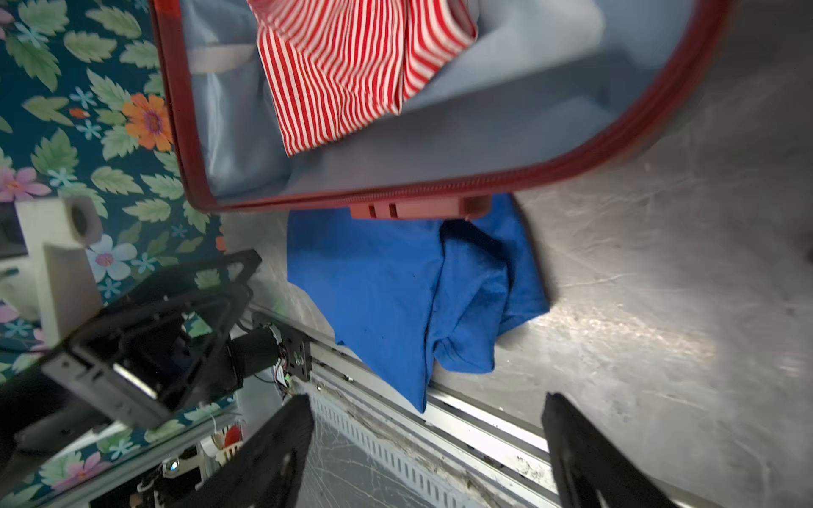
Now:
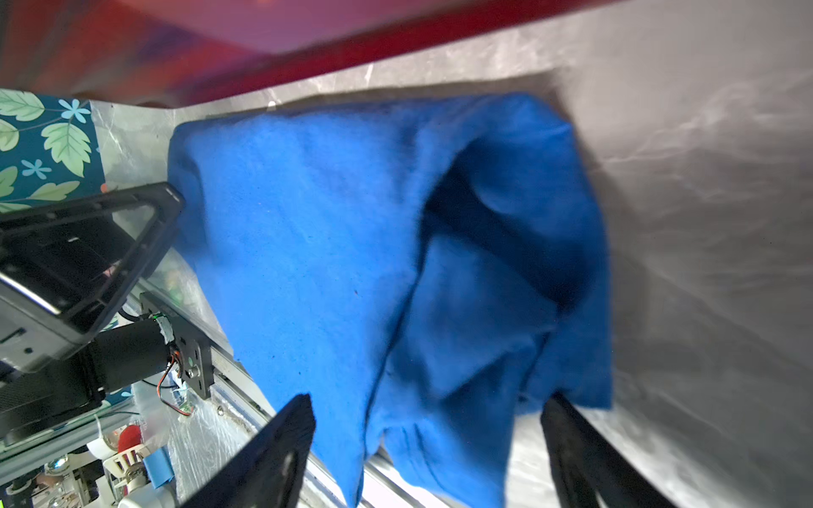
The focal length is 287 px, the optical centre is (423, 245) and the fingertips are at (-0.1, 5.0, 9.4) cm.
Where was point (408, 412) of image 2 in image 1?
[445, 328]
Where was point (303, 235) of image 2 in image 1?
[381, 251]
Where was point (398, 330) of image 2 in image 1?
[437, 288]
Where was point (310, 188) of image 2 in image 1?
[385, 228]
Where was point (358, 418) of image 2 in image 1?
[420, 343]
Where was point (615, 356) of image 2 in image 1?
[545, 286]
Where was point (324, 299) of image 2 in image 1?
[401, 286]
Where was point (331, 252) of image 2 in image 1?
[398, 258]
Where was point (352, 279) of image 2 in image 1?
[411, 270]
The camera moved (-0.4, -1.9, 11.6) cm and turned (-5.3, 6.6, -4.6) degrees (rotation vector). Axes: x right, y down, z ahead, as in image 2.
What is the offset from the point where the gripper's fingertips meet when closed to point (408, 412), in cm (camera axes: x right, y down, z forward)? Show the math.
Same point in image 1: (445, 328)
Lens distortion: small
With the camera's turn undone = (445, 328) rotated by (5.3, -6.6, 4.6) degrees = (406, 300)
Shift in y = 300 - 412 = -112 px
Pixels from centre = 300 - 245 = 55 px
Depth = (focal length · move down - pixels from centre · move ahead) / shift = (287 · (-1.9) - 55 · 11.6) / (-112) = (-545.3 - 638) / (-112) = -1183.3 / (-112) = 10.6 cm
Right of the camera ≈ -0.6 cm
Down from the camera ≈ 5.8 cm
Offset = (right, down, depth) - fingertips = (-0.6, 5.8, 10.6) - (-0.1, 5.0, 9.4) = (-0.5, 0.8, 1.2) cm
Between the fingers? maybe
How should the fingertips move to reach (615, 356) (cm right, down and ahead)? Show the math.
Same point in image 1: (545, 286)
Lens distortion: small
With the camera's turn undone = (545, 286) rotated by (5.3, -6.6, 4.6) degrees = (504, 266)
Shift in x = 504 - 615 = -111 px
Pixels from centre = 504 - 423 = 81 px
Depth = (focal length · move right - pixels from centre · move ahead) / shift = (287 · (-0.4) - 81 · 11.6) / (-111) = (-114.8 - 939.6) / (-111) = -1054.4 / (-111) = 9.5 cm
Right of the camera ≈ 6.4 cm
Down from the camera ≈ 3.5 cm
Offset = (right, down, depth) - fingertips = (6.4, 3.5, 9.5) - (-0.1, 5.0, 9.4) = (6.5, -1.5, 0.1) cm
Between the fingers? no
